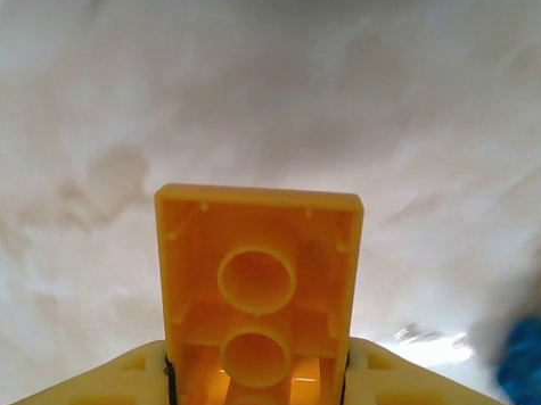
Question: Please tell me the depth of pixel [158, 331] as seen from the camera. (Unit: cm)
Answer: approximately 17.9 cm

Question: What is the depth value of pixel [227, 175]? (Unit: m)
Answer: approximately 0.166 m

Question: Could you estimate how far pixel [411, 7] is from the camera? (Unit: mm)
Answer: approximately 151 mm

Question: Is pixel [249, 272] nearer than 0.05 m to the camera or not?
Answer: nope

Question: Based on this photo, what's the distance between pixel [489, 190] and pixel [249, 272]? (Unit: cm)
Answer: approximately 11.7 cm

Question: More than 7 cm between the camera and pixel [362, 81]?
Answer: yep

